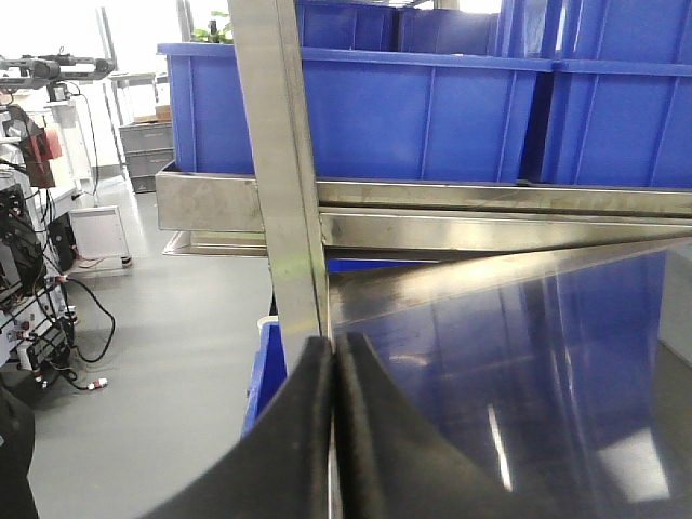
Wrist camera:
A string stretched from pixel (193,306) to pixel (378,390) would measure 7.7ft.
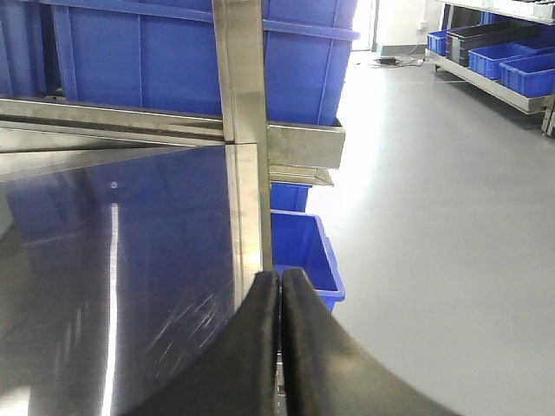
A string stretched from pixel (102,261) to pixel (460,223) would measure 5.7ft.
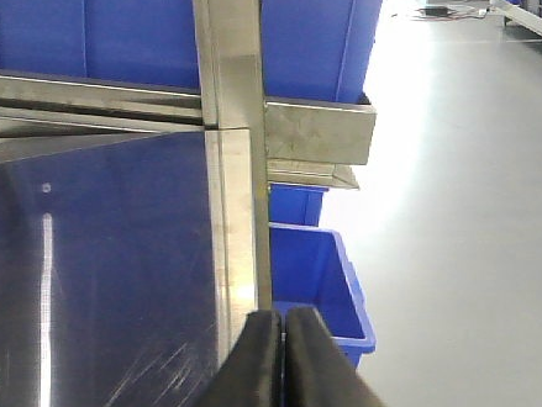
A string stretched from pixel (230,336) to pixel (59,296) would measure 0.4ft.
